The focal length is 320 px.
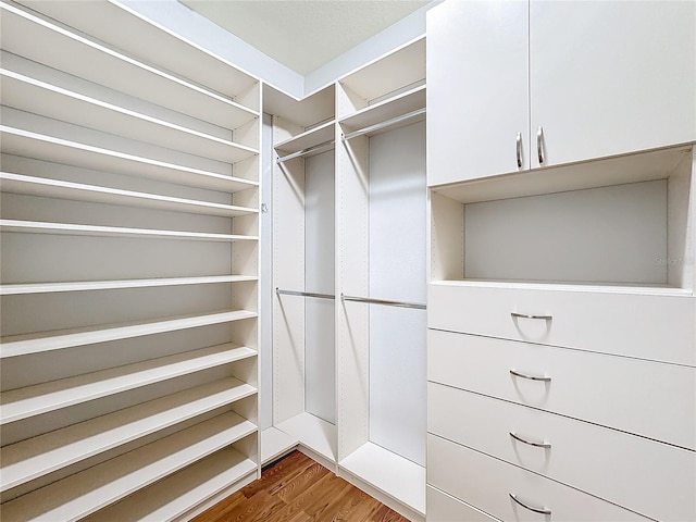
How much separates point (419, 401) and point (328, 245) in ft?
3.89

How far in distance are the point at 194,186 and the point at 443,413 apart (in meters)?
1.77

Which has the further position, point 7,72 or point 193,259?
point 193,259

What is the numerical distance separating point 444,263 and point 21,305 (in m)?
1.86

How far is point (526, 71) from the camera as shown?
115cm

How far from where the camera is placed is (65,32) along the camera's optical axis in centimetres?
119

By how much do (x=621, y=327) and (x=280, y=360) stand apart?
77.3 inches

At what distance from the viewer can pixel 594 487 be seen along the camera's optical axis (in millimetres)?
1043

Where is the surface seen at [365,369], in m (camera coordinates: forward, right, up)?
(2.07, 0.12, -0.71)

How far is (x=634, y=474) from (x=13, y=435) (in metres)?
2.30

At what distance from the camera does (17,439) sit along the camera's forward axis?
52.2 inches

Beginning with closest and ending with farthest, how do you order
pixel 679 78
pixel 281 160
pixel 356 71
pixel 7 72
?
pixel 679 78 < pixel 7 72 < pixel 356 71 < pixel 281 160

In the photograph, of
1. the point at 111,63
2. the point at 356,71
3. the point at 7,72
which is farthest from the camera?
the point at 356,71

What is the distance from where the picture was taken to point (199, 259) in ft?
6.20

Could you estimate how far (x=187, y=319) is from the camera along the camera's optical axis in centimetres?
171

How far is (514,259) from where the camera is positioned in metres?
1.50

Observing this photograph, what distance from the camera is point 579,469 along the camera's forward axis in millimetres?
1071

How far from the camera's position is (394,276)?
197cm

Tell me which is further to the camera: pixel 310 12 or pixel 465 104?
pixel 310 12

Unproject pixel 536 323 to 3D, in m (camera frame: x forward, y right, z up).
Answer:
(1.14, 0.68, -0.23)

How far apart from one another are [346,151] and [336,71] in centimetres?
78

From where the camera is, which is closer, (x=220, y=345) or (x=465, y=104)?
(x=465, y=104)

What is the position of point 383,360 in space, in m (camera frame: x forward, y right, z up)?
(2.02, 0.23, -0.64)
